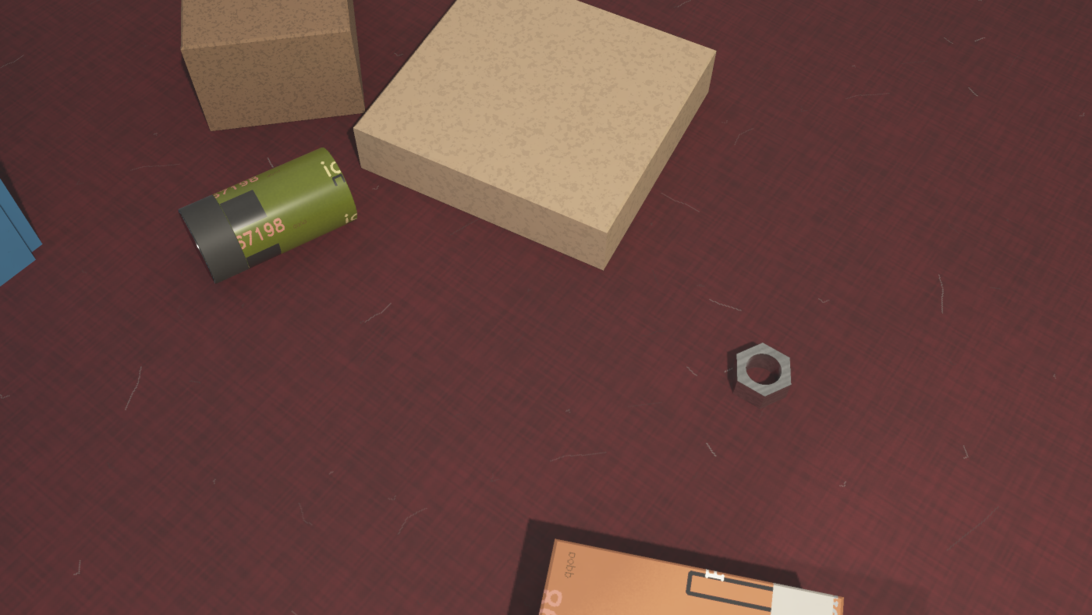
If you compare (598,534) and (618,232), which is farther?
(618,232)

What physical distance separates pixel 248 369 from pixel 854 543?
0.19 metres

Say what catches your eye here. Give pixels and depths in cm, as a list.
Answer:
- box [538, 118]: 36.2 cm
- nut [768, 363]: 33.4 cm

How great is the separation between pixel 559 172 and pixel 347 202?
69 mm

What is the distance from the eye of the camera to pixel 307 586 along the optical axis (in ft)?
0.98

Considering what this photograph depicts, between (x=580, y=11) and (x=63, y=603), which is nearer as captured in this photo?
(x=63, y=603)

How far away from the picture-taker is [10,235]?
1.120 ft

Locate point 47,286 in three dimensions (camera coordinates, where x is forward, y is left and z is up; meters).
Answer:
(0.350, 0.160, 0.007)

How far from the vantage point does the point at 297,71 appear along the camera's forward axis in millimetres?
369

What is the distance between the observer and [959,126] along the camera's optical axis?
1.286ft

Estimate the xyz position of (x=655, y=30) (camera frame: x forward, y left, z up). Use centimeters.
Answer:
(38.5, -3.9, 9.8)

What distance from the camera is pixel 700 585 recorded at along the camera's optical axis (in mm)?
269

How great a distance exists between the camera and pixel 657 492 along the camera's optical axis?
315 mm

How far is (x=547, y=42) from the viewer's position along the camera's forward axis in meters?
0.38

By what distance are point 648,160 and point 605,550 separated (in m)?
0.14

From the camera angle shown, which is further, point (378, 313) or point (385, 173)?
point (385, 173)

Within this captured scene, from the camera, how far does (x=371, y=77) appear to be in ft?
1.32

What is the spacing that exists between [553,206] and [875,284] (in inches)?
4.28
